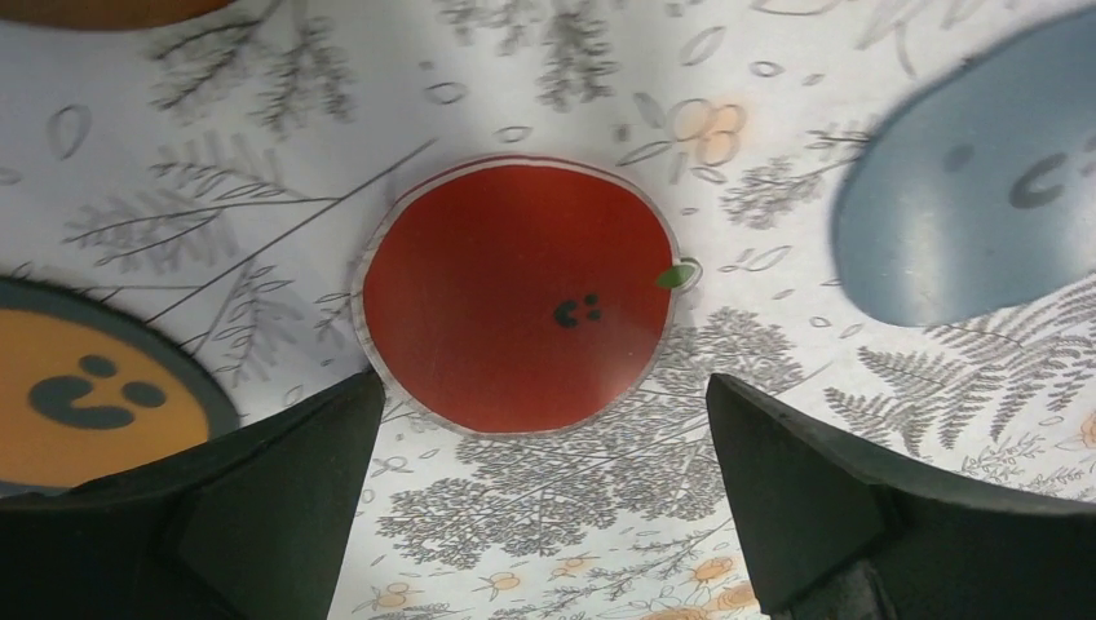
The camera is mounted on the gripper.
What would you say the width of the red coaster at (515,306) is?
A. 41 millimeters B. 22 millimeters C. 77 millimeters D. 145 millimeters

C. 77 millimeters

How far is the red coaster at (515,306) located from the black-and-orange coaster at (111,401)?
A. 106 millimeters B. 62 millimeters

A. 106 millimeters

